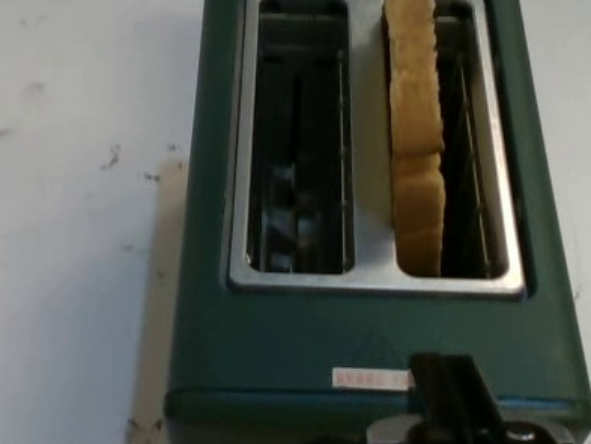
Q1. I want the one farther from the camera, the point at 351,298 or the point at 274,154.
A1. the point at 274,154

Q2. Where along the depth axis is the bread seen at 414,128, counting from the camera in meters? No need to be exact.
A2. 0.27 meters

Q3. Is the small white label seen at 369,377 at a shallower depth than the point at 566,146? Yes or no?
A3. yes

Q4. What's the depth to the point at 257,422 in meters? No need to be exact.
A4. 0.26 meters

